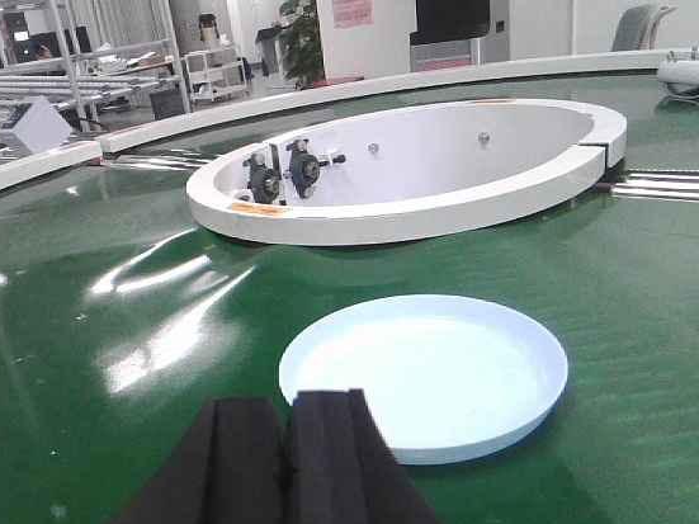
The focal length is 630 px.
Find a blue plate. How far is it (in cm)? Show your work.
Location: (424, 372)
Endpoints: (279, 379), (567, 379)
Size in pixels = 567 − 279 = 288 px
True size ≈ 17.9 cm
Distance = focal length × true size ÷ size in pixels = 630 × 17.9 ÷ 288 = 39.2 cm
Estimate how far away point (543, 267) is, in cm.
55.2
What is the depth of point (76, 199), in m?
1.075
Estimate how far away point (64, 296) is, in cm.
67.3
